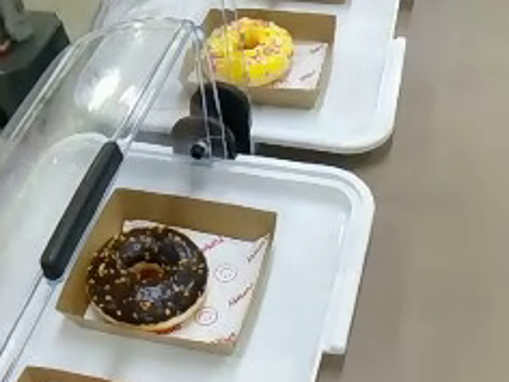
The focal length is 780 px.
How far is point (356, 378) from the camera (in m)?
0.55
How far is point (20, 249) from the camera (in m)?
0.42
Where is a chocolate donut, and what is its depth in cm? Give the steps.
Location: (147, 279)
Endpoints: (90, 261), (203, 291)
Span in the image = sqrt((203 - 90)^2 + (291 - 261)^2) = 117 px
Real span: about 9.2 cm
Distance = focal length * real span / span in the image = 780 * 9.2 / 117 = 61.3 cm
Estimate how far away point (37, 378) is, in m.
0.53
